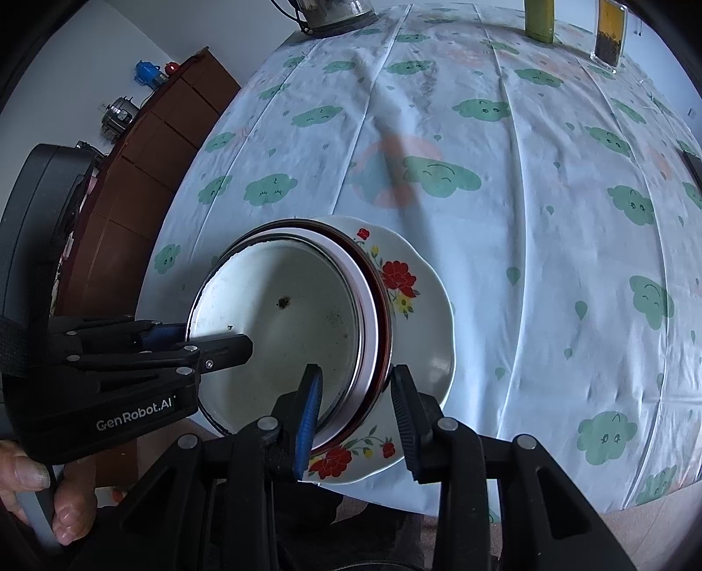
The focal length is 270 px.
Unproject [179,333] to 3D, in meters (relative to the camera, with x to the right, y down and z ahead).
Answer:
(-0.111, 0.020, 0.146)

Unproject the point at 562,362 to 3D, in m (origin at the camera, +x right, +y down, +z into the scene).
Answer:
(0.149, 0.043, 0.147)

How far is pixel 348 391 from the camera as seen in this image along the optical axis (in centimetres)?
10.3

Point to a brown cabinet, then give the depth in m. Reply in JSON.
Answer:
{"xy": [145, 167], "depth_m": 1.240}

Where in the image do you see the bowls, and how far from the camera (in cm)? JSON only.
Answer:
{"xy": [281, 325], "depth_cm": 17.3}

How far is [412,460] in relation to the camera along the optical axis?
7.3cm

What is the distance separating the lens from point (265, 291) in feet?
0.547

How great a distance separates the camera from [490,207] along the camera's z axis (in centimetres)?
18.9

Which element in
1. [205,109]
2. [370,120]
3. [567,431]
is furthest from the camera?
[205,109]

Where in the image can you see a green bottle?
(541, 19)

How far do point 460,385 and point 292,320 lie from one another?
121mm

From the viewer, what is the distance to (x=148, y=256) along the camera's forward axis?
1.462 m

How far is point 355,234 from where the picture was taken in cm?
17.5

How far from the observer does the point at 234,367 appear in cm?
15.9

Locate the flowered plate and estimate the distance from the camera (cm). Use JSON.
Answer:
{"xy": [420, 286], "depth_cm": 15.5}

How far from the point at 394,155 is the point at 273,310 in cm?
17.9

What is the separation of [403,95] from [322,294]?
0.269m

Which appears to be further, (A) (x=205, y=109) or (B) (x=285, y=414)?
(A) (x=205, y=109)

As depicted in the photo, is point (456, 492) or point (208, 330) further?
point (208, 330)

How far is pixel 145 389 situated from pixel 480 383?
185 millimetres

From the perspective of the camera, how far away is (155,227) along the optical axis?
1.473 m
